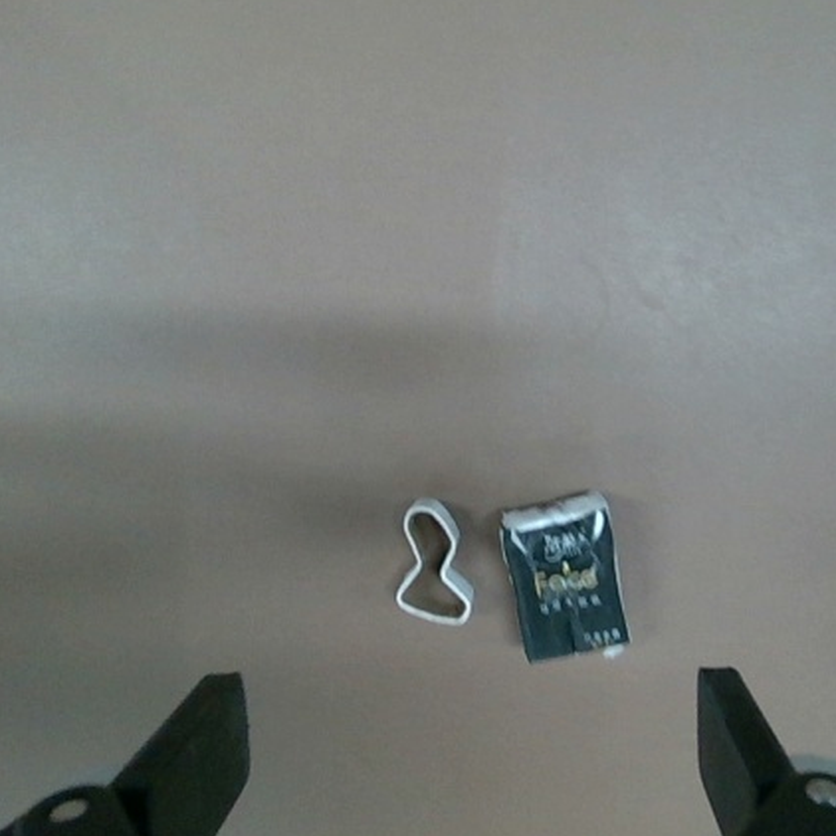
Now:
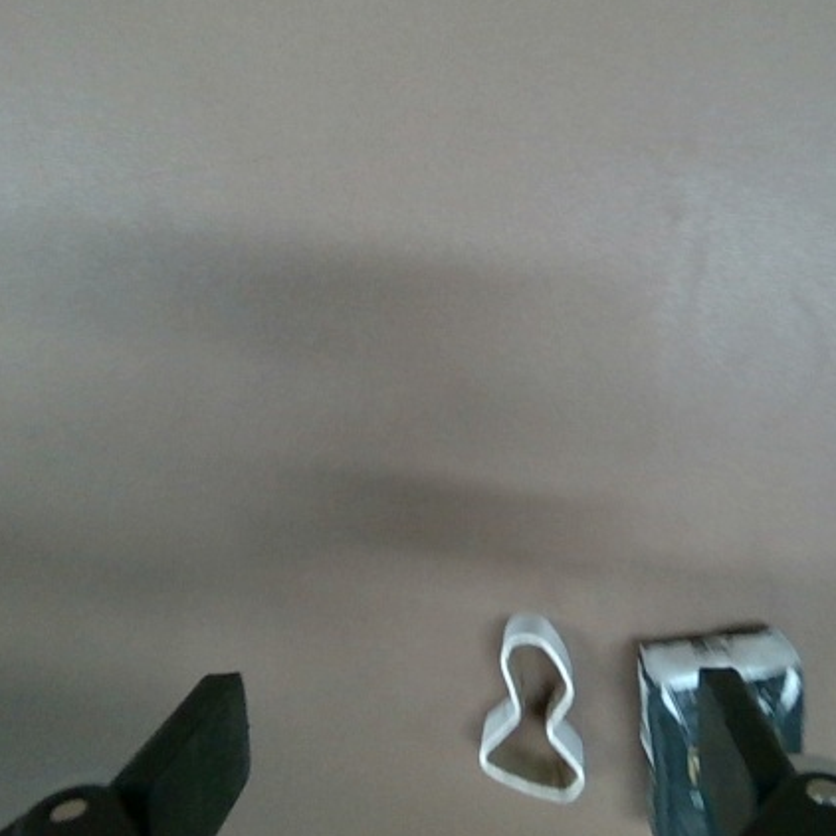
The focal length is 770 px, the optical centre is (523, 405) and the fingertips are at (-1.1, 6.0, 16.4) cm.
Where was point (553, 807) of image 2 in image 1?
[451, 628]
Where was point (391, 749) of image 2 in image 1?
[335, 602]
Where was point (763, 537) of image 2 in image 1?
[578, 426]
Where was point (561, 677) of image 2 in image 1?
[447, 535]
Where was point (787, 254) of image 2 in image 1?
[574, 232]
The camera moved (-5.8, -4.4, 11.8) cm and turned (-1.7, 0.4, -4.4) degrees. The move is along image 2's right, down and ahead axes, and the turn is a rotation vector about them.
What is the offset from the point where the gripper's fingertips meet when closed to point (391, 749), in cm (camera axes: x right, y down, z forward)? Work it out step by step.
Match in image 1: (335, 602)
Lens distortion: small
With the camera's turn undone = (335, 602) rotated by (1.7, -0.4, 4.4) degrees = (317, 563)
Shift in y = 563 - 749 = -186 px
Pixels from centre = 563 - 405 = 158 px
Depth = (focal length · move down - pixels from centre · move ahead) / shift = (770 · (-4.4) - 158 · 11.8) / (-186) = (-3388 - 1864.4) / (-186) = -5252.4 / (-186) = 28.2 cm
Right of the camera = (x - centre x) · depth / focal length = (391 - 523) · 28.2 / 770 = -4.8 cm
Down from the camera = (y - centre y) · depth / focal length = (749 - 405) · 28.2 / 770 = 12.6 cm
Offset = (right, down, depth) - fingertips = (-4.8, 12.6, 28.2) - (-1.1, 6.0, 16.4) = (-3.7, 6.6, 11.8) cm
Between the fingers? no
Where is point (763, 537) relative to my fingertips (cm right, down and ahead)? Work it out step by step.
Match in image 1: (578, 426)
Lens distortion: small
With the camera's turn undone = (578, 426) rotated by (1.7, -0.4, 4.4) degrees = (572, 407)
Shift in x = 572 - 763 = -191 px
Pixels from centre = 572 - 523 = 49 px
Depth = (focal length · move right - pixels from centre · move ahead) / shift = (770 · (-5.8) - 49 · 11.8) / (-191) = (-4466 - 578.2) / (-191) = -5044.2 / (-191) = 26.4 cm
Right of the camera = (x - centre x) · depth / focal length = (763 - 523) · 26.4 / 770 = 8.2 cm
Down from the camera = (y - centre y) · depth / focal length = (537 - 405) · 26.4 / 770 = 4.5 cm
Offset = (right, down, depth) - fingertips = (8.2, 4.5, 26.4) - (-1.1, 6.0, 16.4) = (9.3, -1.5, 10.0) cm
Between the fingers? no
